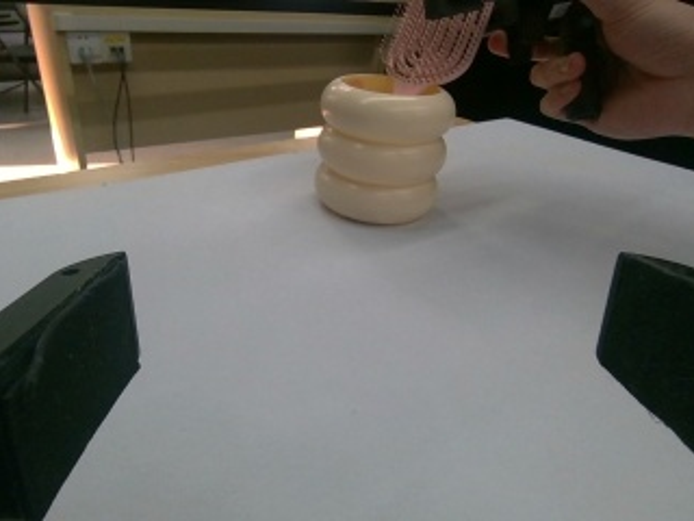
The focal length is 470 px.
Measure the straight-line distance from the table at 313,359 to the cup at 382,148.
a) 17.6 cm b) 44.7 cm c) 11.0 cm d) 28.0 cm
Answer: a
Let me check the distance from pixel 300,29 to the hairbrush at 437,40.
a) 96.3 cm b) 146.0 cm c) 63.5 cm
Answer: b
whats closer to the camera the table at 313,359 or the hairbrush at 437,40
a) the hairbrush b) the table
Answer: b
Is the gap between the camera and the cup at 382,148 smaller than 20 cm?
a) No b) Yes
Answer: a
